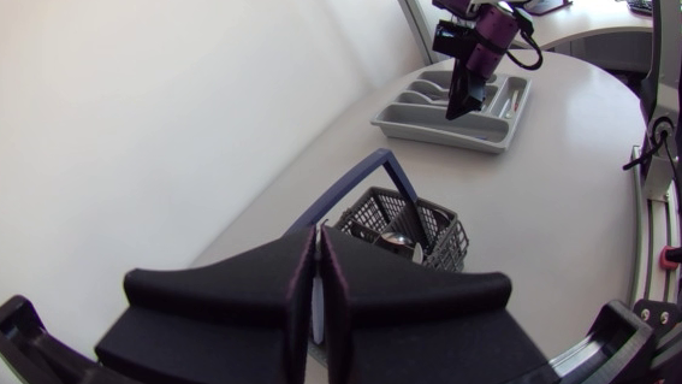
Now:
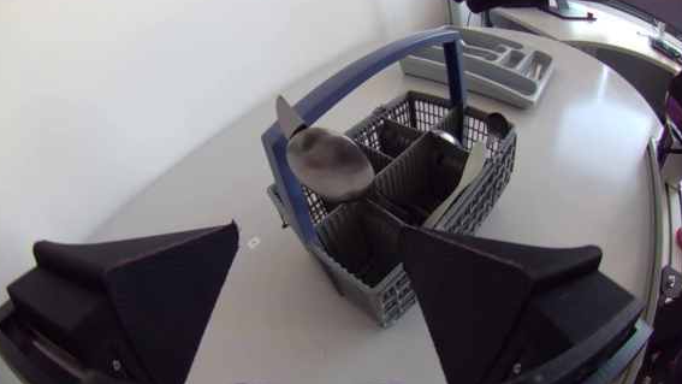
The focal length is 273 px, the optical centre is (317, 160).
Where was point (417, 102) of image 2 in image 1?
[380, 196]
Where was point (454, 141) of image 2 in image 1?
[402, 240]
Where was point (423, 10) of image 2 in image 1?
[403, 49]
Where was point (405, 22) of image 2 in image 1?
[389, 67]
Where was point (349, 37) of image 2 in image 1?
[336, 102]
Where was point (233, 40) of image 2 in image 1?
[229, 136]
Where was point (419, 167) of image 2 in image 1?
hidden
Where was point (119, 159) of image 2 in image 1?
[152, 255]
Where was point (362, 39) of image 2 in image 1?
[349, 99]
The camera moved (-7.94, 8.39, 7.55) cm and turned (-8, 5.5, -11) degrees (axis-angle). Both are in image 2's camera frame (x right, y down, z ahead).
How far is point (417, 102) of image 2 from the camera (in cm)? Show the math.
Same point in image 1: (380, 196)
Lens distortion: too large to triangulate
Depth: about 32.9 cm
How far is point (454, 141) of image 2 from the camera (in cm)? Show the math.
Same point in image 1: (402, 240)
Lens distortion: too large to triangulate
Depth: about 23.8 cm
